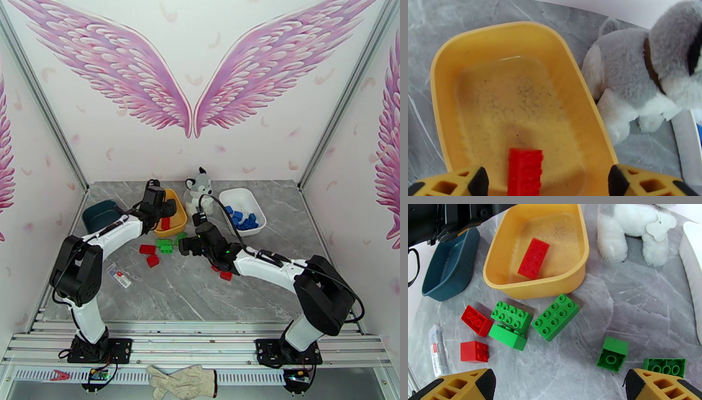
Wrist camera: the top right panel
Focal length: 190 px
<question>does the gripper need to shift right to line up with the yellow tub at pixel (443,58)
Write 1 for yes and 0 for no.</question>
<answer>0</answer>
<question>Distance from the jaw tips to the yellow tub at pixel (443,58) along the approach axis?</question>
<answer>123 millimetres.</answer>
